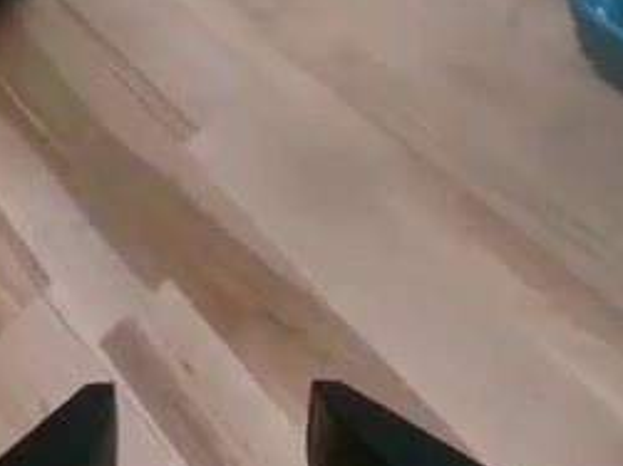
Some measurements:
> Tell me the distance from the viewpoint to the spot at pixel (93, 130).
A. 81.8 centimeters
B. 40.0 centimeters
B. 40.0 centimeters
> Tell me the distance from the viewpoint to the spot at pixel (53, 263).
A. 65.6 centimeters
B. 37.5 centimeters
B. 37.5 centimeters
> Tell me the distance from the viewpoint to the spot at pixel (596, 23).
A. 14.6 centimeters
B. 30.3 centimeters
B. 30.3 centimeters
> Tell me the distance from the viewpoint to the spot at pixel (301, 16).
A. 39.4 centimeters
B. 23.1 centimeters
A. 39.4 centimeters
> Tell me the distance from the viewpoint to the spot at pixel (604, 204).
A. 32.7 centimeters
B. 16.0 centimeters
A. 32.7 centimeters
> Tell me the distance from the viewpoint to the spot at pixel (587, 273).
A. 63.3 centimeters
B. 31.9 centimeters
B. 31.9 centimeters
